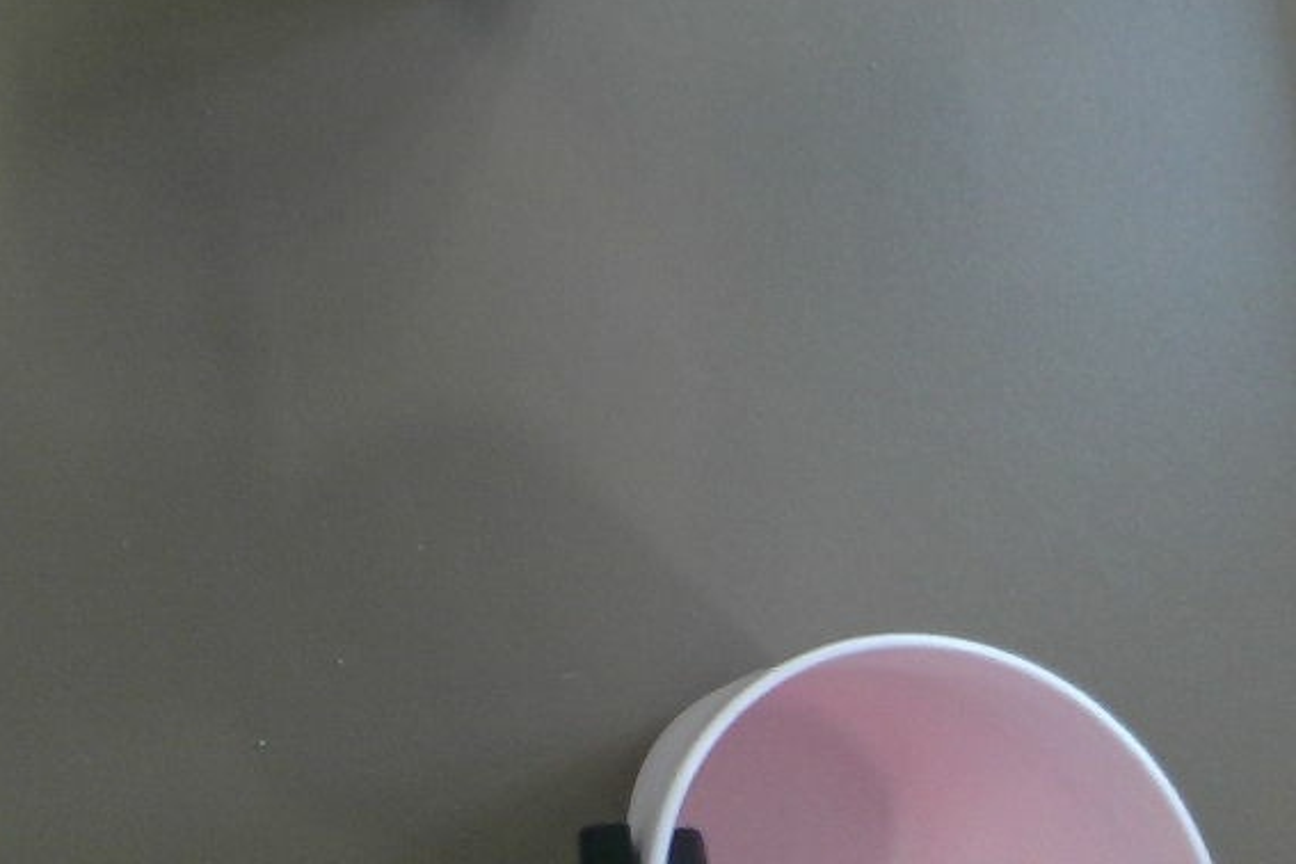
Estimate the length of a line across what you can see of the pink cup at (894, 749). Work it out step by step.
Real size ≈ 8.4 cm
Endpoints: (652, 749), (1144, 749)
Size in pixels = 1144 - 652 = 492 px
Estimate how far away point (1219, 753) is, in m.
0.24
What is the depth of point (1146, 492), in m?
0.24
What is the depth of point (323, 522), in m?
0.20
